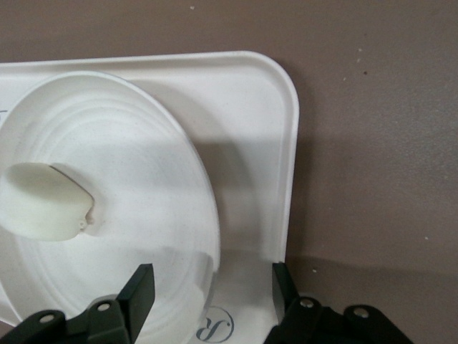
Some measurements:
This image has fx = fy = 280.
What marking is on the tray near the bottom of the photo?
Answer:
a blue circular logo
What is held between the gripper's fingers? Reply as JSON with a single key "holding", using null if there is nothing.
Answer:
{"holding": null}
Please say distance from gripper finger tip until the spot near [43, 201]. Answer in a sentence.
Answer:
It measures 118 mm.
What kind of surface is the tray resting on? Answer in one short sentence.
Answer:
The tray is resting on a plain brown surface.
